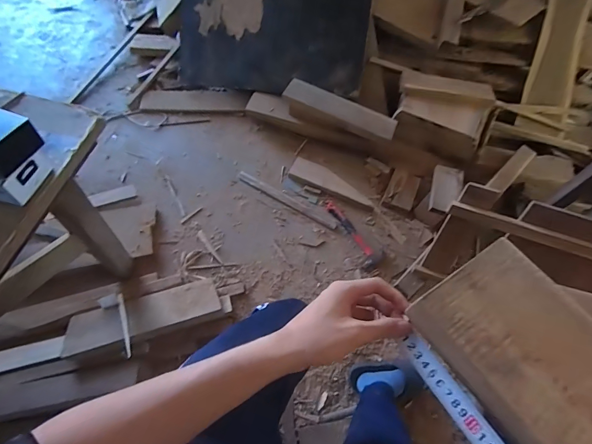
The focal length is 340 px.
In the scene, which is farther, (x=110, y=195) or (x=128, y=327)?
(x=110, y=195)

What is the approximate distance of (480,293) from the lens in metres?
0.323

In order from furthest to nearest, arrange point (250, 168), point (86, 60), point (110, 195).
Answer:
1. point (86, 60)
2. point (250, 168)
3. point (110, 195)

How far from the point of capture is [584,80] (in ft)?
6.788

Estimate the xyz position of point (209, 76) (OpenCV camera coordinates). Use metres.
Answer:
(-0.451, -0.766, 1.782)

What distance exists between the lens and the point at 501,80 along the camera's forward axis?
186.2cm

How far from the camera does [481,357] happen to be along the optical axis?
0.972ft

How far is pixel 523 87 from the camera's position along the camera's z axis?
184.7 centimetres

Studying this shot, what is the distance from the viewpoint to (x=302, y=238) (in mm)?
1424

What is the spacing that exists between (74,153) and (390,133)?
4.189 feet

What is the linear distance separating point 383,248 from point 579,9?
1.779m

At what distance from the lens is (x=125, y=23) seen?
6.921 feet

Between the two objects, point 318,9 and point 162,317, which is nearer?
point 162,317

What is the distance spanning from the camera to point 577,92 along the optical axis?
2.106 m

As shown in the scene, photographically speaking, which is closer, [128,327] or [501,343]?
[501,343]

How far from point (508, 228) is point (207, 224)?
1.094 metres

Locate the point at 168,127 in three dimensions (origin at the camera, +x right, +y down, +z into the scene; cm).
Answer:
(-64.4, -47.9, 172.1)

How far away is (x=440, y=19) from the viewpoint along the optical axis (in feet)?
5.801

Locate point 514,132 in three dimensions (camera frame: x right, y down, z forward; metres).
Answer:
(1.144, -0.470, 1.763)

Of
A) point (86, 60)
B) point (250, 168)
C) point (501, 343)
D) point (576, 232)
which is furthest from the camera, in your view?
point (86, 60)

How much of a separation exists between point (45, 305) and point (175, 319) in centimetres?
46.0

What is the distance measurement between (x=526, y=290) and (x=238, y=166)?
140.6 cm

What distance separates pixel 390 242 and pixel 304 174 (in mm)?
502
